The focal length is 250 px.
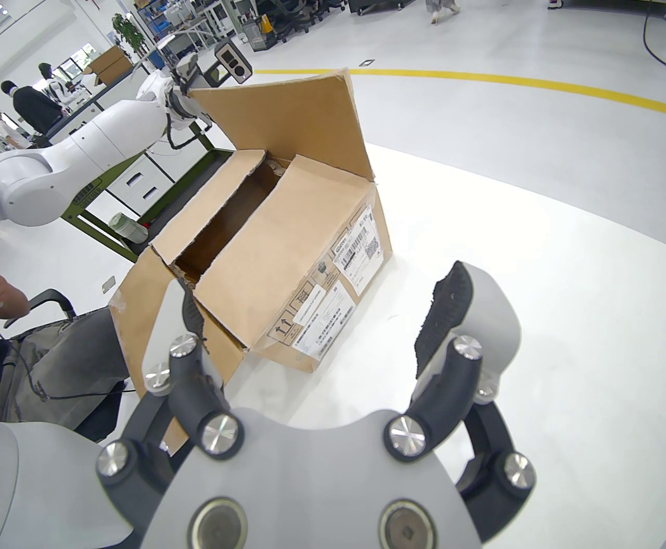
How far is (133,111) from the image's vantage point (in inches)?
16.70

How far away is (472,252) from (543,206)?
13.3 centimetres

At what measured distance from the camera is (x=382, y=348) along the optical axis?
35.1 cm

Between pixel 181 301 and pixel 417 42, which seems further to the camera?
pixel 417 42

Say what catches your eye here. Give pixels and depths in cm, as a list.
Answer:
- green-framed cabinet (130, 188): 164.8 cm
- dark bag (63, 338): 58.4 cm

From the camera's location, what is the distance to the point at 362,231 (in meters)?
0.305

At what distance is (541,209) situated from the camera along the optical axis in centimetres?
35.2

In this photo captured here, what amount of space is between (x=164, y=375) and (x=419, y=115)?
1.900 m

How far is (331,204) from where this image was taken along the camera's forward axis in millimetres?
287

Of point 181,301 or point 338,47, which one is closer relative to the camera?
point 181,301

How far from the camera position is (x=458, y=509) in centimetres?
4.4

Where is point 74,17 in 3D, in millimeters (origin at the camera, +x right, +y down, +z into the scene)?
(-4503, -4516, 3833)

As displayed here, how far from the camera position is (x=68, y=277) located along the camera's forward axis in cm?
204.6

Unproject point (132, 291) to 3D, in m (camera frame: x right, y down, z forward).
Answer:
(-0.294, 0.043, 0.378)

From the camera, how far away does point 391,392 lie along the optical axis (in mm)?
319

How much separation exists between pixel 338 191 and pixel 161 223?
1.122 m

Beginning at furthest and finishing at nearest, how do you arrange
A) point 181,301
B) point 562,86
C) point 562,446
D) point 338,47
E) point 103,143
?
point 338,47 → point 562,86 → point 103,143 → point 562,446 → point 181,301

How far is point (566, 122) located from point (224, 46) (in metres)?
1.604
